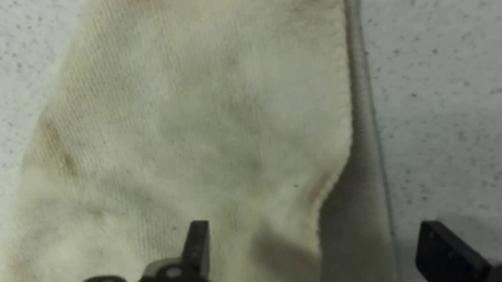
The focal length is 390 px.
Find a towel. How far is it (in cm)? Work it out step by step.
Pixel: (194, 129)
Edge pixels: (18, 182), (335, 182)
Size in pixels = 335 - 18 = 317 px
Physical size ≈ 16.3 cm
Distance from the camera = focal length · physical size / size in pixels = 390 · 16.3 / 317 = 20.1 cm
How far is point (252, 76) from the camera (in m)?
0.170
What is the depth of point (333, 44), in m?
0.161
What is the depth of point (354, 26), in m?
0.158
